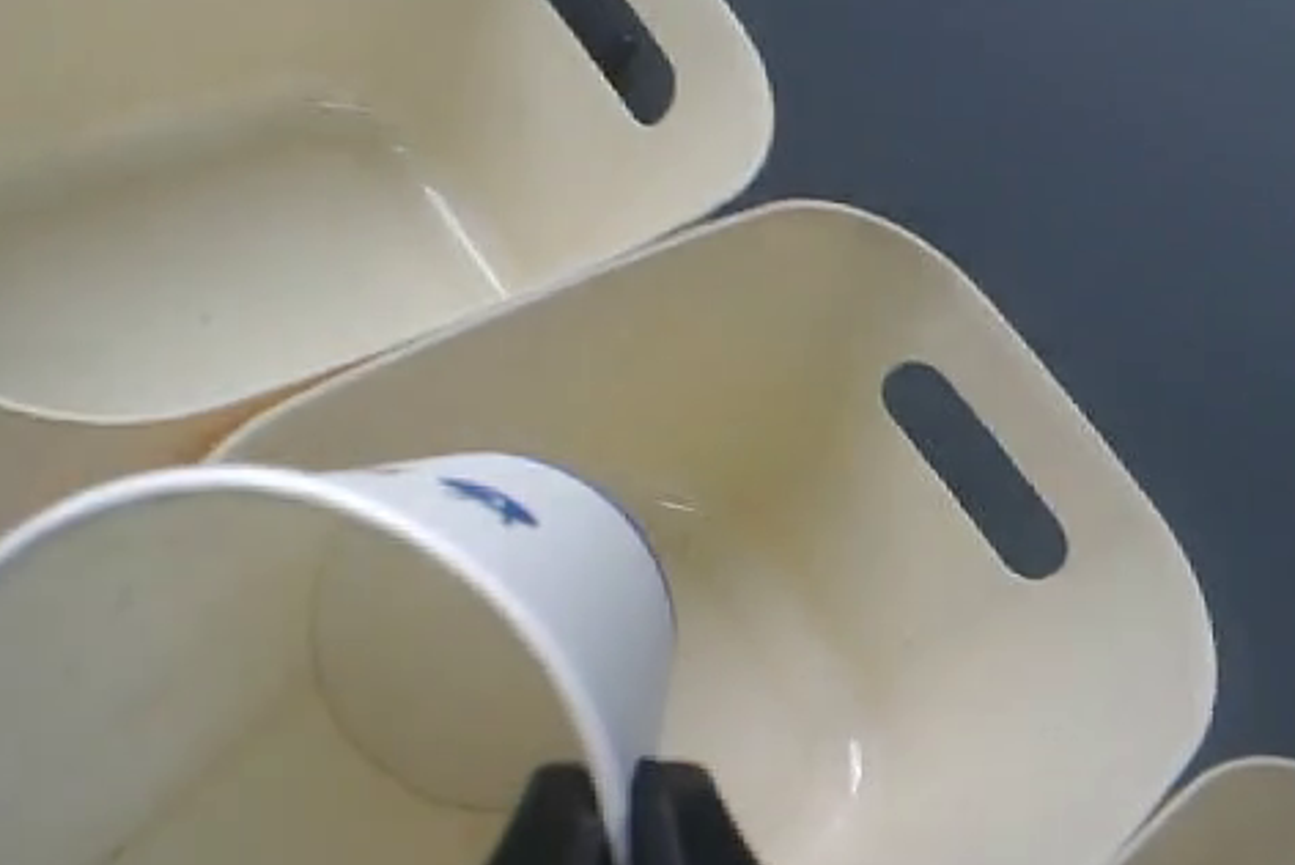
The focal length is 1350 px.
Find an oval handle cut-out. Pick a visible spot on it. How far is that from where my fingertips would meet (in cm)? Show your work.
Where the fingertips would meet: pixel (623, 859), depth ≈ 12.0 cm
Oval handle cut-out: pixel (923, 405), depth ≈ 41.2 cm
Ahead = object depth − fingertip depth = 41.2 − 12.0 = 29.2 cm
Right of the fingertips ≈ 9.0 cm
Down from the fingertips ≈ -6.1 cm
Distance = √(ahead² + right² + down²) = √(29.2² + 9.0² + (-6.1)²) = 31.2 cm
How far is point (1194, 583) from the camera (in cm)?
35.2
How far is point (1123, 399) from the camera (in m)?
0.53
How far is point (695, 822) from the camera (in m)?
0.10
